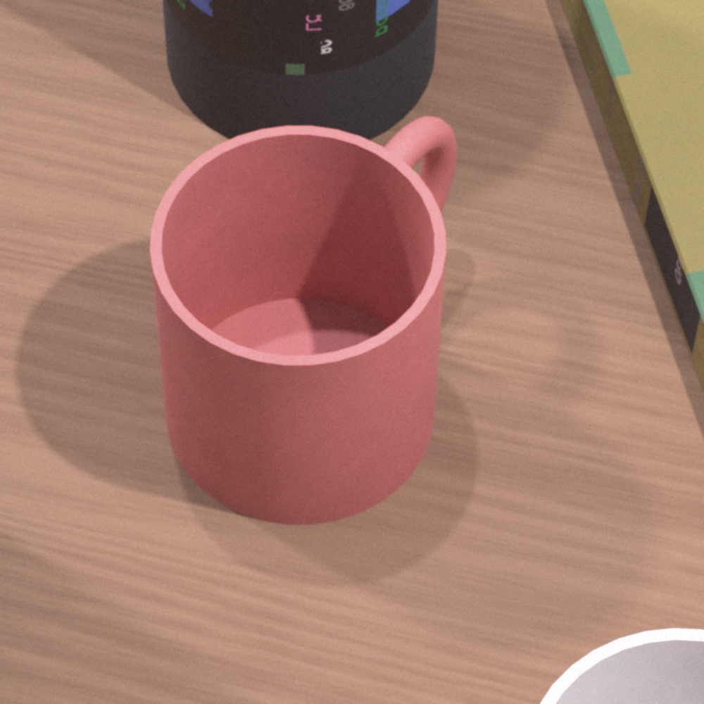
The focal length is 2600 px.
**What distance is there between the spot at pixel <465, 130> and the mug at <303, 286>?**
3.4 inches

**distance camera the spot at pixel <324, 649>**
28.7 inches

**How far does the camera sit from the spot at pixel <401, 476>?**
29.7 inches

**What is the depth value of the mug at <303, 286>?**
30.9 inches

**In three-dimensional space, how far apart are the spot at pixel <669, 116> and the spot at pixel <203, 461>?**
7.3 inches

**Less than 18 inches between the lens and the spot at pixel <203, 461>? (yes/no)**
No

